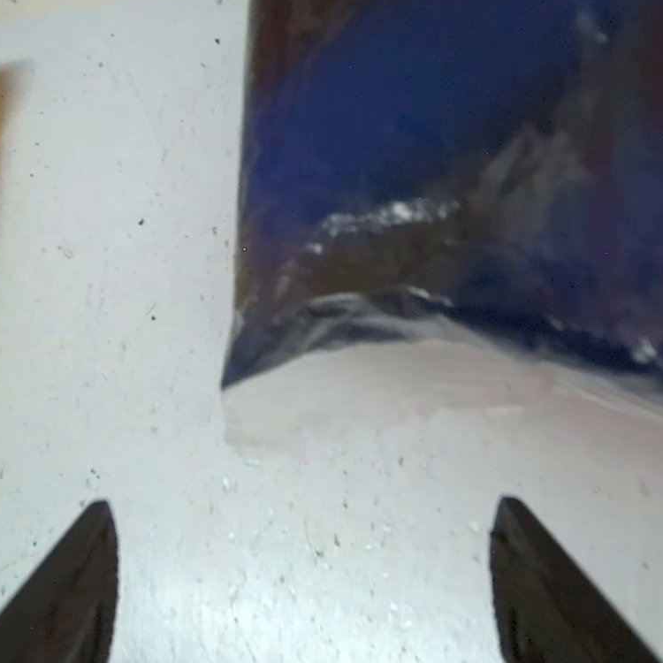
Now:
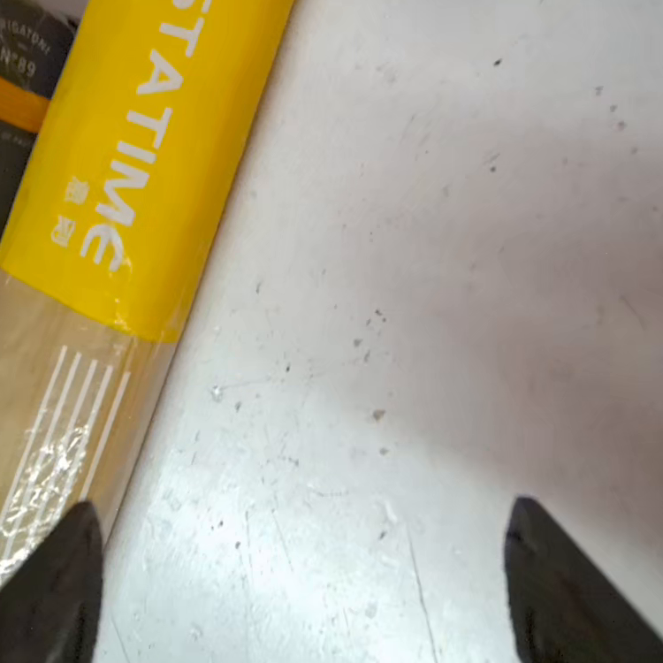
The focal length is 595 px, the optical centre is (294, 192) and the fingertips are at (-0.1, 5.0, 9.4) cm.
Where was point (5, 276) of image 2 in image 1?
out of view
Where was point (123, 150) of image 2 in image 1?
out of view
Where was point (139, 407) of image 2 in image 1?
out of view
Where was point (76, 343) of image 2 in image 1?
out of view
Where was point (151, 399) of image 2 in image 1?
out of view
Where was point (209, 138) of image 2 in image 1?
out of view
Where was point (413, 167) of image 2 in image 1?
[97, 330]
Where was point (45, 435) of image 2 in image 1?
out of view
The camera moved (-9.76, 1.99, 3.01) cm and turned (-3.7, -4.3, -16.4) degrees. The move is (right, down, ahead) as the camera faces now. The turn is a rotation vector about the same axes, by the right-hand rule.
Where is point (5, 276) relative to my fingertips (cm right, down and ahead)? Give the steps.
Same point in image 1: out of view, so can't triangulate
Depth by eye: about 20.4 cm
Right of the camera: about -9.9 cm
Down from the camera: about 2.7 cm
From the fingertips = (right, down, depth) - fingertips = (-9.9, 2.7, 20.4) - (-0.1, 5.0, 9.4) = (-9.8, -2.3, 11.0) cm
Would closing now pinch that exact spot? no
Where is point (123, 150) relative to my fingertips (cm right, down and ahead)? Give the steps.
Same point in image 1: out of view, so can't triangulate
Depth by eye: about 19.1 cm
Right of the camera = (x - centre x) * depth / focal length = (123 - 294) * 19.1 / 595 = -5.5 cm
Down from the camera = (y - centre y) * depth / focal length = (150 - 192) * 19.1 / 595 = -1.3 cm
From the fingertips = (right, down, depth) - fingertips = (-5.5, -1.3, 19.1) - (-0.1, 5.0, 9.4) = (-5.4, -6.3, 9.7) cm
Would closing now pinch that exact spot? no
